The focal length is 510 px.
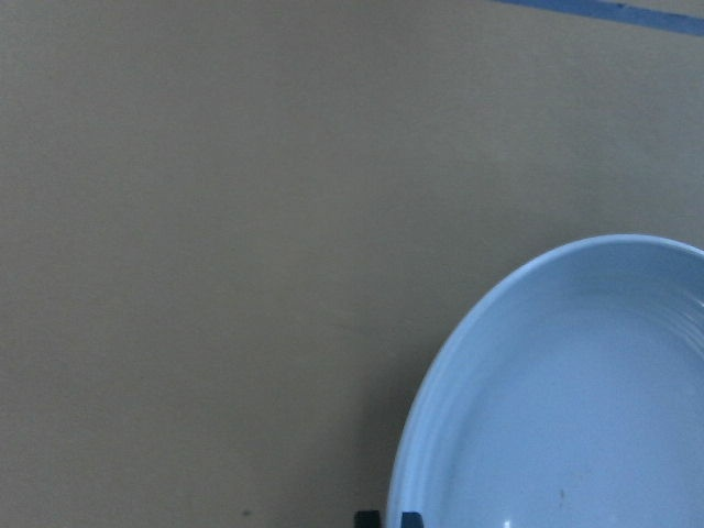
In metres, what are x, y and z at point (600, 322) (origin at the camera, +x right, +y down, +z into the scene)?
(0.094, 0.021, 0.195)

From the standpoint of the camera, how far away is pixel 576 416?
0.192 m

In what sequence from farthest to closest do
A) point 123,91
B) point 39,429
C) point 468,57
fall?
point 468,57 → point 123,91 → point 39,429

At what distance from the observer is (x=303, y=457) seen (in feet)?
0.578

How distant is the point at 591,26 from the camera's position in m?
0.225

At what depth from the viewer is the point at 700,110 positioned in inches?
8.94

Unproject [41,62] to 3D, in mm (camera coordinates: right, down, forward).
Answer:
(-113, -74, 184)

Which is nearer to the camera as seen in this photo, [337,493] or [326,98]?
[337,493]

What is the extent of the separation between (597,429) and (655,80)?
0.153m

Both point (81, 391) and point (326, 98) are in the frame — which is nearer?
point (81, 391)

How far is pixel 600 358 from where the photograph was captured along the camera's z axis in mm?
196

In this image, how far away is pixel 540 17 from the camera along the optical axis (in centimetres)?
22.2

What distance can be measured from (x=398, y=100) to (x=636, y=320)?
0.415 ft

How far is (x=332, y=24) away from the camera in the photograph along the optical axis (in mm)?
205

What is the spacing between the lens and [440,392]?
174 millimetres

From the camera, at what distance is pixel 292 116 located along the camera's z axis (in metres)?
0.196

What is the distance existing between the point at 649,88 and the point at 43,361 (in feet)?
0.864

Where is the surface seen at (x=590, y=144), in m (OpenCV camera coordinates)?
(0.100, -0.052, 0.215)

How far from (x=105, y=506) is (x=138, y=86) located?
0.146 metres

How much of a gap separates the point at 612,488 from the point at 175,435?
0.525 ft

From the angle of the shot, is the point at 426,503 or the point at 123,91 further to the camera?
the point at 123,91

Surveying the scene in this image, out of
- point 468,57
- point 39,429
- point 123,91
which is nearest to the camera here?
point 39,429
